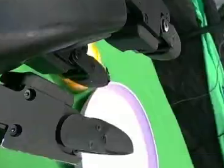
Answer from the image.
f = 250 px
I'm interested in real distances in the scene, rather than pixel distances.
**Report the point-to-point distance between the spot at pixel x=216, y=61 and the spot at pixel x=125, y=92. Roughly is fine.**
around 72 cm

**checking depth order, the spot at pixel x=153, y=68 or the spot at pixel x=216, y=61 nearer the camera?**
the spot at pixel x=153, y=68

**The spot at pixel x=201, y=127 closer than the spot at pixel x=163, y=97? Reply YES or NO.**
NO

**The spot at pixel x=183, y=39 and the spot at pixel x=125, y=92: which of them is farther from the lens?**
the spot at pixel x=183, y=39

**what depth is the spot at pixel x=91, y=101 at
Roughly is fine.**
around 28 cm

